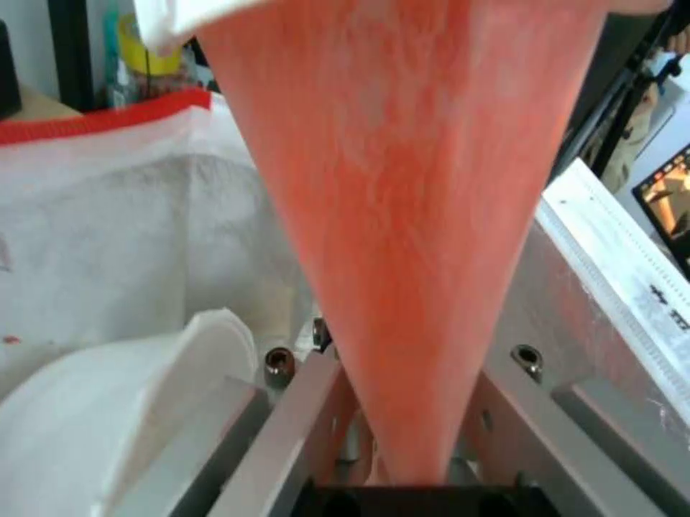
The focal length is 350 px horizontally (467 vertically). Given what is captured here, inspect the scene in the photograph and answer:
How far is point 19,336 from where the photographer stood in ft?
0.642

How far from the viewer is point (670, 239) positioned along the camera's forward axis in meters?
0.954

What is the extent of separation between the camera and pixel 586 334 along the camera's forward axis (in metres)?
0.199

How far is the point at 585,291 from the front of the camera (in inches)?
7.70
